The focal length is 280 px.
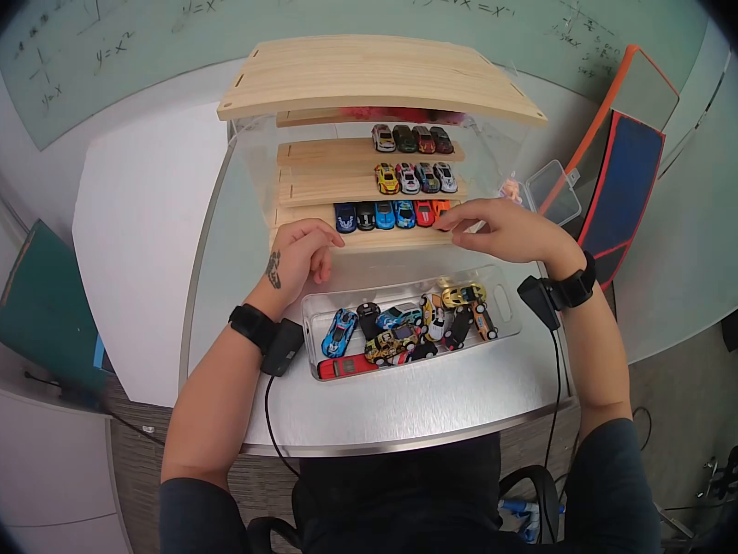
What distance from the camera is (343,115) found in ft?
1.233

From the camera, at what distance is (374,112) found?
0.364 metres

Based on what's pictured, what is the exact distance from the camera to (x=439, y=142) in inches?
15.74

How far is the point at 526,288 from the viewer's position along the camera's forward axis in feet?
0.960

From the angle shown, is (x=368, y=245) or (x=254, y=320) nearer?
(x=254, y=320)

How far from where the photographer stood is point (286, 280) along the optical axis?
0.320 metres

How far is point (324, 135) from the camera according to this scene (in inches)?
20.67

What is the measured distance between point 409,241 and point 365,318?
15.0 cm

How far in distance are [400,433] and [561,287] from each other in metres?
0.259

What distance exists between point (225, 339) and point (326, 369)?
4.93 inches

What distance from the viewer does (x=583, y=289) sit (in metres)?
0.243

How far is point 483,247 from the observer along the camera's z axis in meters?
0.300

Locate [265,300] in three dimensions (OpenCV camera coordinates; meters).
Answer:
(-0.123, 0.027, 0.321)

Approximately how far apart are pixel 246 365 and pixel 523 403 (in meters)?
0.376

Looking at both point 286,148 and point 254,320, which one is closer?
point 254,320

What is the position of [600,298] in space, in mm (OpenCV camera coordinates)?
(260, 24, 239)

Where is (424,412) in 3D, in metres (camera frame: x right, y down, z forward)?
(0.072, 0.173, 0.329)

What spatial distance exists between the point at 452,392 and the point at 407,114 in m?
0.404

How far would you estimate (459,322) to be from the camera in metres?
0.361

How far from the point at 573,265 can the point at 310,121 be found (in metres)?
0.401
